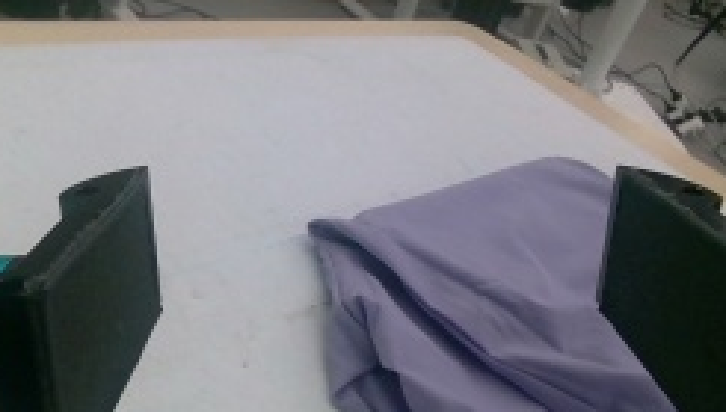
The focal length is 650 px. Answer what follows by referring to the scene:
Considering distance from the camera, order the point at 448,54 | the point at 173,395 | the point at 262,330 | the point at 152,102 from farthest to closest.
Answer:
1. the point at 448,54
2. the point at 152,102
3. the point at 262,330
4. the point at 173,395

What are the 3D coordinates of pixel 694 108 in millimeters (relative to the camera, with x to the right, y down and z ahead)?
(1383, -411, 2771)

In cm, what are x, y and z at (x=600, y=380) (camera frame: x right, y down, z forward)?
(8.9, 6.6, 24.8)

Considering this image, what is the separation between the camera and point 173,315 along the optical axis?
9.34 inches

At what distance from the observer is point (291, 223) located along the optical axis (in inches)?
12.03

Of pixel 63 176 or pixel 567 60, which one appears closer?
pixel 63 176

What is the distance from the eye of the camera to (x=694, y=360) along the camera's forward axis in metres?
0.087

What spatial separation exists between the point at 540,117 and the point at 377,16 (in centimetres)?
223.5

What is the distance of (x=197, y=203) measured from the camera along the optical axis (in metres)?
0.296

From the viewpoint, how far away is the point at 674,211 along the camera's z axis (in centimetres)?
9.1

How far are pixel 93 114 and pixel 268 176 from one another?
98 millimetres

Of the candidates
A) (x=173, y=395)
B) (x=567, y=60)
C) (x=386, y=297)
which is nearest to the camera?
(x=173, y=395)

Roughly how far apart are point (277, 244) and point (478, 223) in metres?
0.105

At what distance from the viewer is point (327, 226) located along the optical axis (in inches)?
11.37

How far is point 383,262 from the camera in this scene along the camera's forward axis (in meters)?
0.279

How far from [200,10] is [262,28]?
1830 mm

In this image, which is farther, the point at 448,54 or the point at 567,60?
the point at 567,60

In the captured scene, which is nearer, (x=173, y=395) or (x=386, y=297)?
(x=173, y=395)

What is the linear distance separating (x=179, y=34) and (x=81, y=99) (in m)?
0.125

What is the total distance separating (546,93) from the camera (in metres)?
0.564

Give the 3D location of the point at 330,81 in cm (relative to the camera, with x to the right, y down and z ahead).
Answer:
(-2.4, -8.8, 45.2)

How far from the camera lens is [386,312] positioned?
0.245 metres

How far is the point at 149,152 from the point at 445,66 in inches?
11.87
